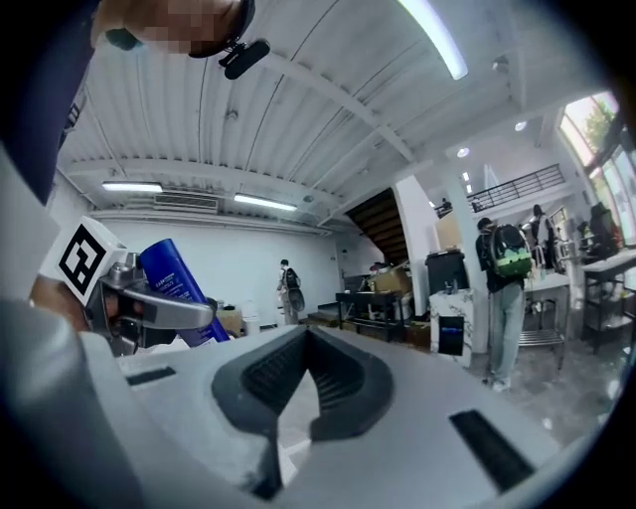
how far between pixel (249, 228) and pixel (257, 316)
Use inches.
about 79.7 inches

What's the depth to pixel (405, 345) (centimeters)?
about 176.5 centimeters

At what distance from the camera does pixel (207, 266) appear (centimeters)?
about 280.6 centimeters

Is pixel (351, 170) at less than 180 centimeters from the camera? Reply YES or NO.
NO

